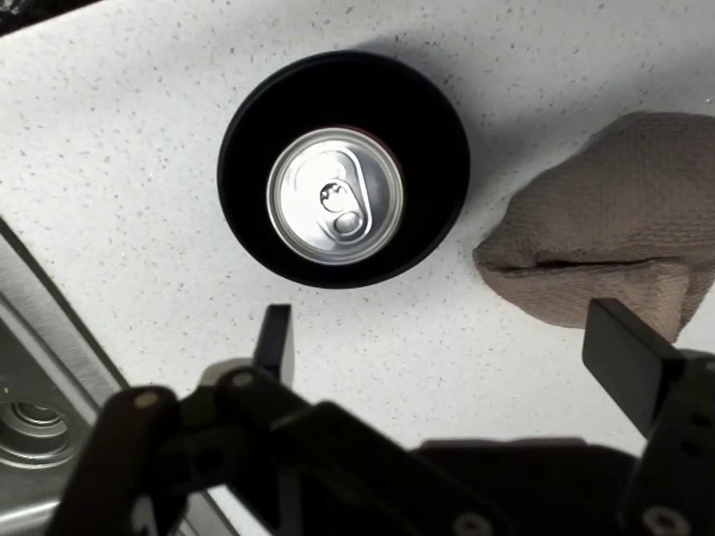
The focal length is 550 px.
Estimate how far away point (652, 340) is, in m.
0.132
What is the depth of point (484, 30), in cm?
28.4
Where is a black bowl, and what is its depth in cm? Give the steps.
Position in the image: (353, 90)
Edges: (218, 169), (468, 169)
Apparent size = 468 − 218 = 250 px
Actual size ≈ 12.8 cm
Depth = focal length × actual size ÷ apparent size = 550 × 12.8 ÷ 250 = 28.2 cm
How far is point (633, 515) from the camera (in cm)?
7.2
